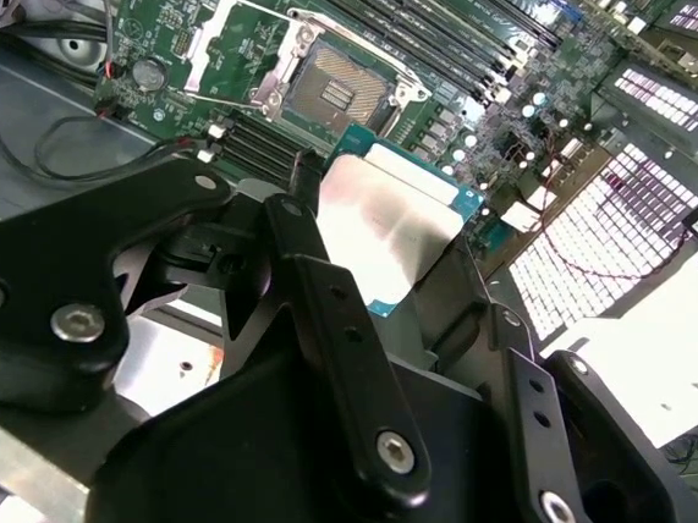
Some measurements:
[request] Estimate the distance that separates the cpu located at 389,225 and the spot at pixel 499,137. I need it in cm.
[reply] Close to 21.5 centimetres.
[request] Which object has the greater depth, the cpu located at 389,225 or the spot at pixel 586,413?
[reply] The cpu located at 389,225, I'd say.
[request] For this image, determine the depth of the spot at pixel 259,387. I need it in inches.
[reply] It's roughly 2.9 inches from the lens.
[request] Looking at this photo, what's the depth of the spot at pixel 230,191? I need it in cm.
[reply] Its depth is about 11.1 centimetres.
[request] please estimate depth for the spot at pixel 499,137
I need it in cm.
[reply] Maybe 33.2 centimetres.
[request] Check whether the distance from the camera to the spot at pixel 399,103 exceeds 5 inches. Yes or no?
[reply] Yes.
